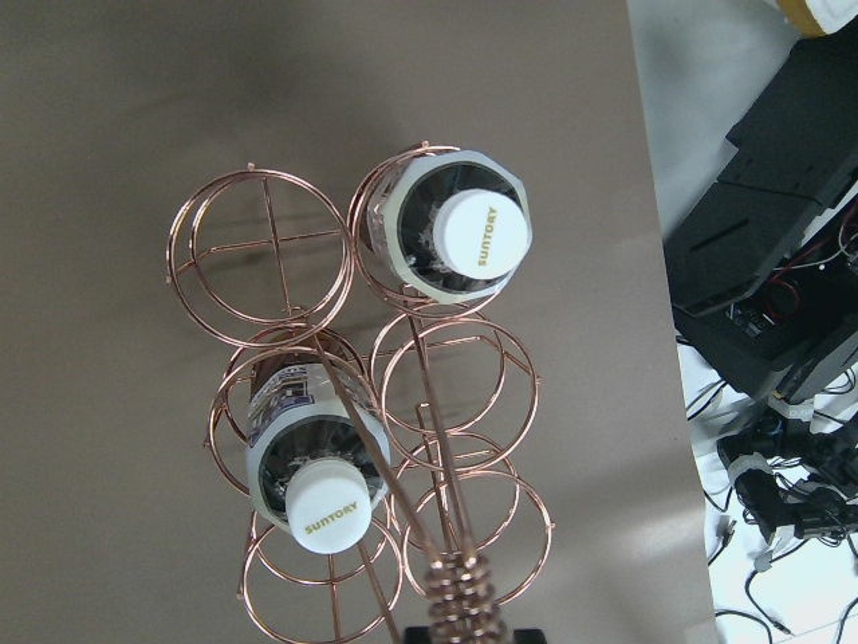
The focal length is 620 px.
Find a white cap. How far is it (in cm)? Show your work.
Location: (329, 509)
Endpoints: (314, 460), (341, 550)
Apparent span = √((341 − 314)² + (550 − 460)²) = 94 px
True span ≈ 3.7 cm
Depth = focal length × true span ÷ apparent span = 620 × 3.7 ÷ 94 = 24.4 cm
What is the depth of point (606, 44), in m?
0.417
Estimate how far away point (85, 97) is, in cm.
38.0
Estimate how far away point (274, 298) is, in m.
0.437
